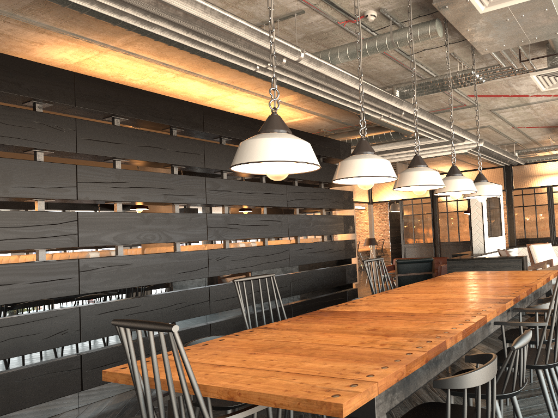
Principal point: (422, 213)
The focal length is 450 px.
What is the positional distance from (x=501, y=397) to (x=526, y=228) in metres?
9.79

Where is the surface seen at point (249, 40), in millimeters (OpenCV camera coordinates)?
(-1246, -1244, 3255)

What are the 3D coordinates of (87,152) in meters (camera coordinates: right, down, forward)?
(-2.81, -0.51, 3.79)

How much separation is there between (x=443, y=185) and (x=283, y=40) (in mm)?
1726

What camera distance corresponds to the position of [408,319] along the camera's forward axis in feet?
8.09

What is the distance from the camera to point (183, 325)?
14.9 ft

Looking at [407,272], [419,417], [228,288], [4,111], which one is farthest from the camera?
[407,272]

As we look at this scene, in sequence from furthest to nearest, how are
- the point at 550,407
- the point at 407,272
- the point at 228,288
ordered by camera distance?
the point at 407,272, the point at 228,288, the point at 550,407

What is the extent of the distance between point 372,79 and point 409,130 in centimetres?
150

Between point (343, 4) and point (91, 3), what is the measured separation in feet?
5.47

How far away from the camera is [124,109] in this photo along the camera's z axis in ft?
13.4

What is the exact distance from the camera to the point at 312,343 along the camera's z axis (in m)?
2.02

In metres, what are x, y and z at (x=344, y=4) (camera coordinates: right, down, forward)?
(-0.63, -1.66, 3.60)

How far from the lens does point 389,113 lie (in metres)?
5.63

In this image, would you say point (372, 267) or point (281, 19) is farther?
point (372, 267)

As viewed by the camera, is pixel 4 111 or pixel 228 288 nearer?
pixel 4 111

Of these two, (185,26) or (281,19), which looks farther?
(281,19)

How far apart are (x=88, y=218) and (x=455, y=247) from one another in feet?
31.3

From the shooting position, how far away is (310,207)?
6302 millimetres

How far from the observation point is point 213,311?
4783 millimetres

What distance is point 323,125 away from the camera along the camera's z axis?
745 centimetres

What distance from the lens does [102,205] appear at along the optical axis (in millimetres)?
9291

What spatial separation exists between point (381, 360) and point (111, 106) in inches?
149
